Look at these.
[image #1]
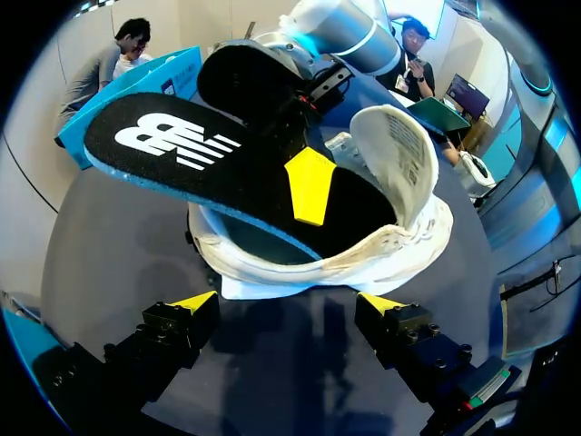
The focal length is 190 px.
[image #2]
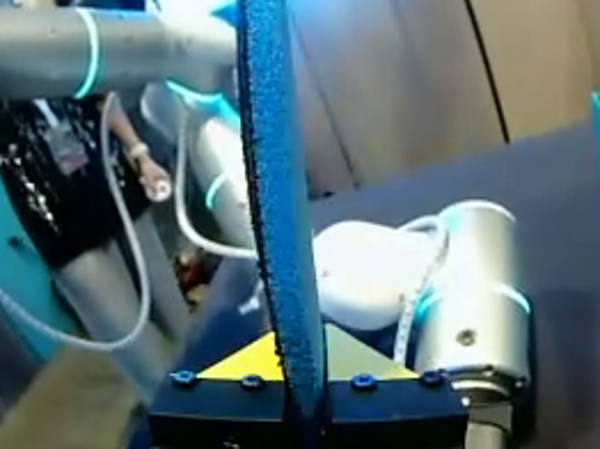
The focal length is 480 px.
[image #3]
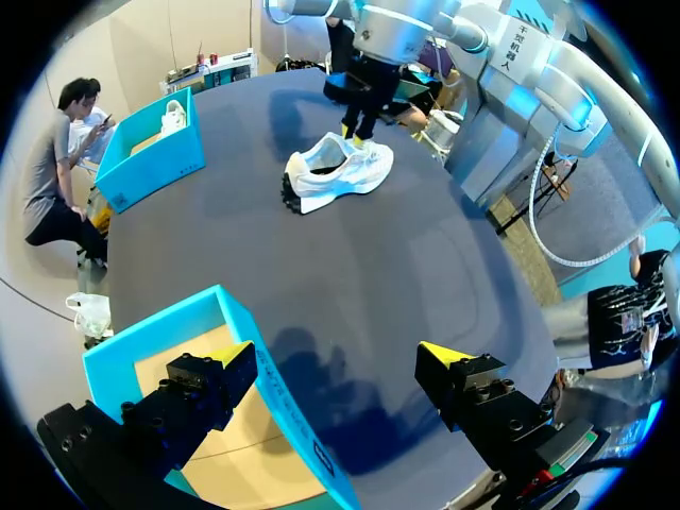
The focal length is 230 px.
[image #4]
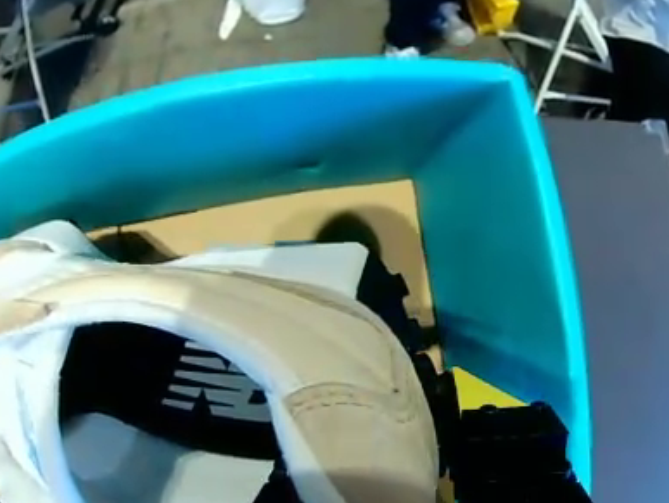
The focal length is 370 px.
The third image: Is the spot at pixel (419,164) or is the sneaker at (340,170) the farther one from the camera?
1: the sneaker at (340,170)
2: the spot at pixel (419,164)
2
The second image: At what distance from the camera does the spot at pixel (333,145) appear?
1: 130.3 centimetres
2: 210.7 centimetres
2
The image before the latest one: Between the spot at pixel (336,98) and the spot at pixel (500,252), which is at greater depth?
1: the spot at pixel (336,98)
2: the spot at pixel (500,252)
2
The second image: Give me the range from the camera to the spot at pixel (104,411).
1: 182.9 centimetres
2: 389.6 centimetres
1
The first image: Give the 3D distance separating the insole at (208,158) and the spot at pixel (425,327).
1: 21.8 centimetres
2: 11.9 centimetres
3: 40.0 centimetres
2
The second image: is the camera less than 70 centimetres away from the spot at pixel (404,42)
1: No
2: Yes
1
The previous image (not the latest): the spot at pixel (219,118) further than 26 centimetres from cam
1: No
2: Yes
2
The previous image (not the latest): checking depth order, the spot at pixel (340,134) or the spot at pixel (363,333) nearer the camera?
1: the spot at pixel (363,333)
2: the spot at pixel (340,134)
1
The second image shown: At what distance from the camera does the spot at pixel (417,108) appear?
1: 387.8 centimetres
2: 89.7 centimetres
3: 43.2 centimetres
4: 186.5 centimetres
4
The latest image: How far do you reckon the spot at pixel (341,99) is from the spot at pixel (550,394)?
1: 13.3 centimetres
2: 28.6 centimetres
1
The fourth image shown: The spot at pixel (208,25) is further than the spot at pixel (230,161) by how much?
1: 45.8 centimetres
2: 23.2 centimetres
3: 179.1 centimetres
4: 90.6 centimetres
4
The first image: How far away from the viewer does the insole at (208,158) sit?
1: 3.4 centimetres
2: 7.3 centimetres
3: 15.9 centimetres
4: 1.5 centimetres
2
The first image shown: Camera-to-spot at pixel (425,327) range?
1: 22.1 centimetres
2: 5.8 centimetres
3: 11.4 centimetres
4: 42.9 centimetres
2
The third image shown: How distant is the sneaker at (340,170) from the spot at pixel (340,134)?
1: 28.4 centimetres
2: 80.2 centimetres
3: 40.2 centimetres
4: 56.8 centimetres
1
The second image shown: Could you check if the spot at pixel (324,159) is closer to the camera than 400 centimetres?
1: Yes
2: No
1
